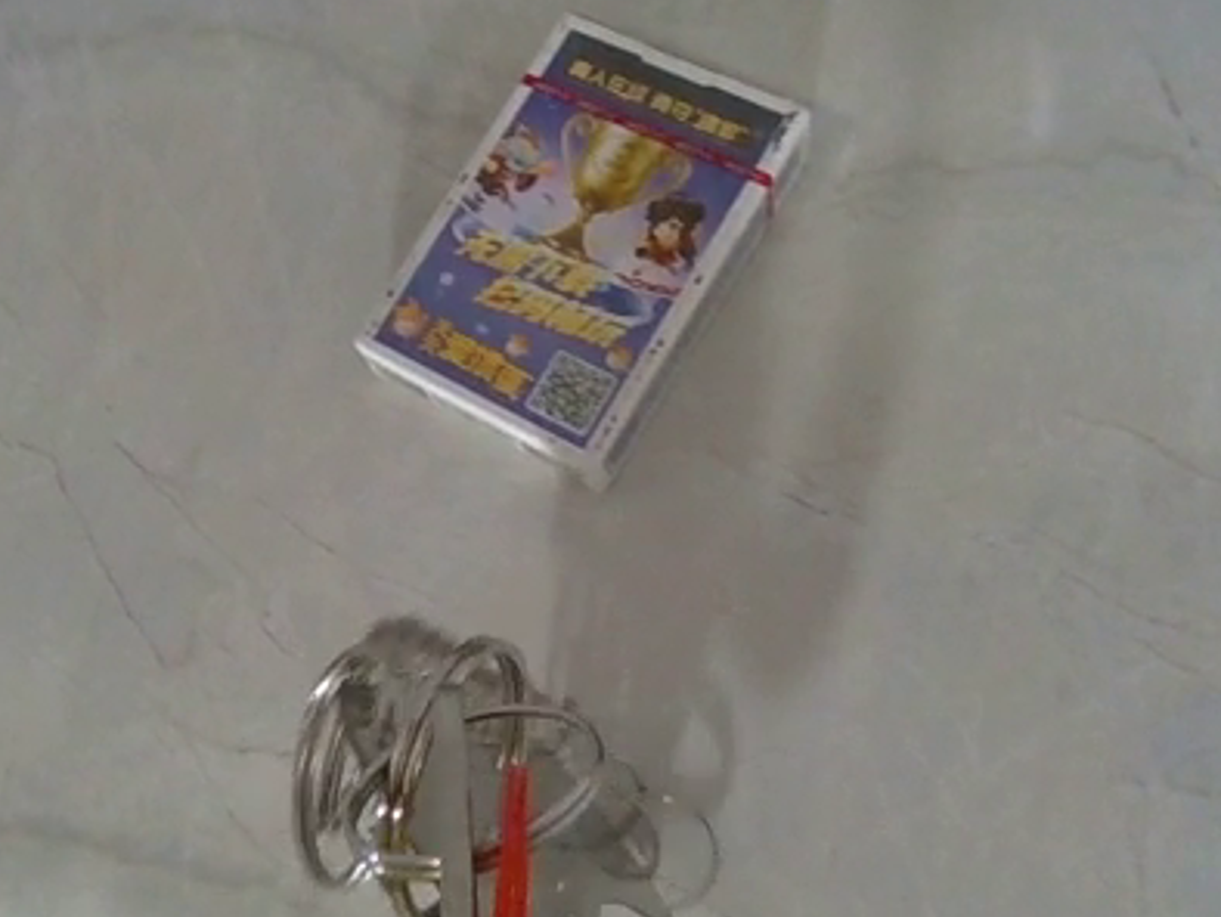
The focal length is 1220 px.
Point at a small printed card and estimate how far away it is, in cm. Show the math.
Location: (630, 168)
Endpoints: (480, 417), (692, 67)
Apparent span = sqrt((692 - 480)**2 + (417 - 67)**2) = 409 px
Actual span ~ 8.7 cm
Distance = focal length * actual span / apparent span = 1220 * 8.7 / 409 = 26.0 cm
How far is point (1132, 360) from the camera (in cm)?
24.2
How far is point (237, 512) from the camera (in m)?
0.28
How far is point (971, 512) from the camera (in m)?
0.24
